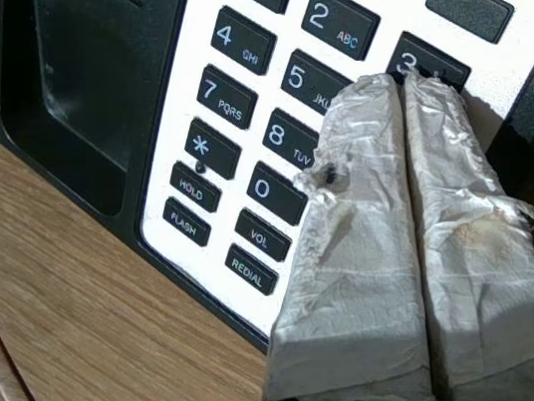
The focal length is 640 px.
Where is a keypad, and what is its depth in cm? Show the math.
Location: (338, 21)
Edges: (306, 5), (370, 39)
Apparent span = sqrt((370 - 306)**2 + (39 - 5)**2) = 72 px
True span ~ 1.5 cm
Depth = focal length * true span / apparent span = 640 * 1.5 / 72 = 13.3 cm
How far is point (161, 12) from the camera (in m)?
0.146
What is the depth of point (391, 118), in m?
0.108
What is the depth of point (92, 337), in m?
0.254
